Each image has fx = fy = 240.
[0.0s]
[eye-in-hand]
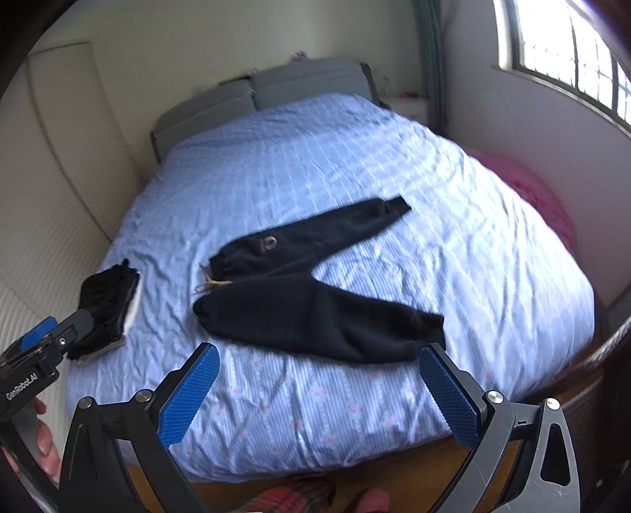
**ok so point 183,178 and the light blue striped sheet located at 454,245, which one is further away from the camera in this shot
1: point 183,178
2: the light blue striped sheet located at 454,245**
1: point 183,178

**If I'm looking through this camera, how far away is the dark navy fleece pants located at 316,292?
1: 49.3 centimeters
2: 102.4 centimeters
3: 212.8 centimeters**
1: 49.3 centimeters

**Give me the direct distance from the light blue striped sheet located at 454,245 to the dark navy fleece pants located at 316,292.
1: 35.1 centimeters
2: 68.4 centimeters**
1: 35.1 centimeters

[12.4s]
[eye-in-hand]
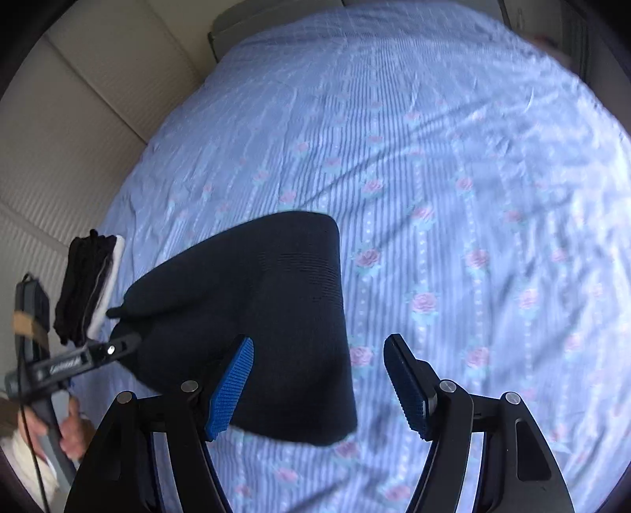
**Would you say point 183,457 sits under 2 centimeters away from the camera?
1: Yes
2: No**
2: No

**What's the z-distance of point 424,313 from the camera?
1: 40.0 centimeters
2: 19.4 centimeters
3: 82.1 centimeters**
2: 19.4 centimeters

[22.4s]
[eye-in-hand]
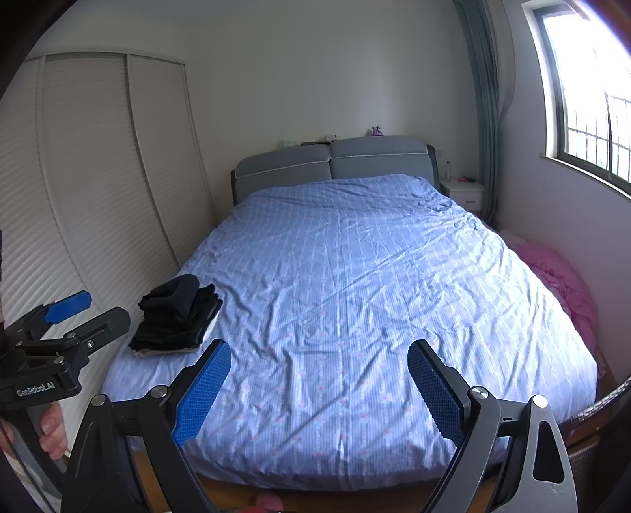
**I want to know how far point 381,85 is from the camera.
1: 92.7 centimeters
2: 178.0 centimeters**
2: 178.0 centimeters

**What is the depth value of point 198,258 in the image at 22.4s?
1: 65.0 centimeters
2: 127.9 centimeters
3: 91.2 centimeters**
2: 127.9 centimeters

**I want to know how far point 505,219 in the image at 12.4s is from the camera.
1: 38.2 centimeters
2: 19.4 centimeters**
2: 19.4 centimeters

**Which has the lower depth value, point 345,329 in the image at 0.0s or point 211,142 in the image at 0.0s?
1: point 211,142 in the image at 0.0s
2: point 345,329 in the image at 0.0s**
2: point 345,329 in the image at 0.0s

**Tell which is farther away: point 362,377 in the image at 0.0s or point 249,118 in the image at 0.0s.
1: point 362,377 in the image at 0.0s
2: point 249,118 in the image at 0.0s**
2: point 249,118 in the image at 0.0s

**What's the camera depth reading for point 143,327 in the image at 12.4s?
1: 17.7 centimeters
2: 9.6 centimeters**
1: 17.7 centimeters

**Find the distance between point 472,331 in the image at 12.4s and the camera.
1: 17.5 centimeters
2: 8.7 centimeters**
1: 17.5 centimeters

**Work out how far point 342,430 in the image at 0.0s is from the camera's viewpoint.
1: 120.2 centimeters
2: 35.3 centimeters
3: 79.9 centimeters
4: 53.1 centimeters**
2: 35.3 centimeters

